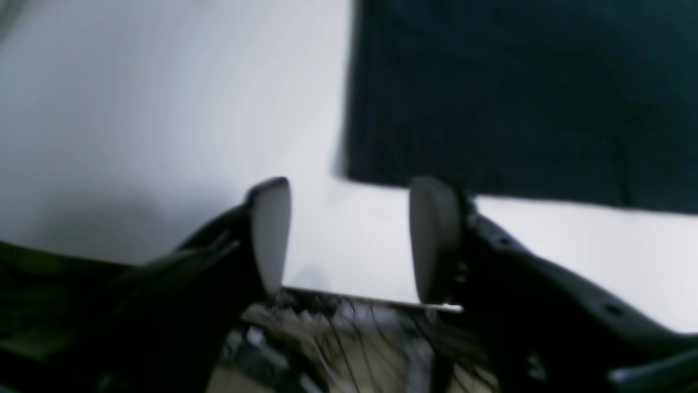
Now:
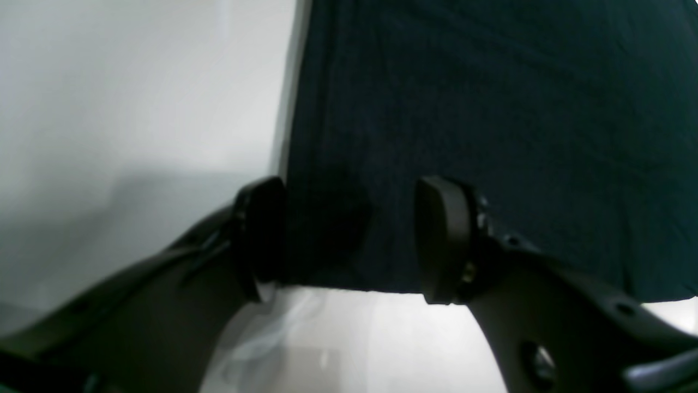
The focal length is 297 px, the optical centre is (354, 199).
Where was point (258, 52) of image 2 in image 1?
[330, 65]
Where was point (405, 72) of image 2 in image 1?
[416, 65]
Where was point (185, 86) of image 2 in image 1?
[297, 86]
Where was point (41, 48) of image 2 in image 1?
[235, 77]
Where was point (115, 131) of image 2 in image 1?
[268, 110]
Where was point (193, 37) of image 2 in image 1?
[298, 63]
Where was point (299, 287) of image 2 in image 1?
[362, 187]
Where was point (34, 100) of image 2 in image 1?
[234, 99]
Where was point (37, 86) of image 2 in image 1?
[235, 93]
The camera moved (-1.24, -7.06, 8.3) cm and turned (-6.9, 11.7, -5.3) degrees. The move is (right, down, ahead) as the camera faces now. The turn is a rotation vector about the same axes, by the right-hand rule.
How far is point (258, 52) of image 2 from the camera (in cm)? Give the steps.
Same point in image 1: (330, 65)
Lens distortion: small
With the camera's turn undone = (330, 65) rotated by (6.9, -11.7, 5.3) degrees = (279, 9)
Disparity in y = 9 - 52 = -43 px
Pixels from centre = 9 - 199 = -190 px
Depth = (focal length × move down - pixels from centre × move ahead) / disparity = (297 × (-7.06) - (-190) × 8.3) / (-43) = (-2096.82 - (-1577)) / (-43) = -519.82 / (-43) = 12.1 cm
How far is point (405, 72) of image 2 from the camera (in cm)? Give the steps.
Same point in image 1: (416, 65)
Lens distortion: small
With the camera's turn undone = (416, 65) rotated by (6.9, -11.7, 5.3) degrees = (371, 27)
Disparity in y = 27 - 72 = -45 px
Pixels from centre = 27 - 199 = -172 px
Depth = (focal length × move down - pixels from centre × move ahead) / disparity = (297 × (-7.06) - (-172) × 8.3) / (-45) = (-2096.82 - (-1427.6)) / (-45) = -669.22 / (-45) = 14.9 cm
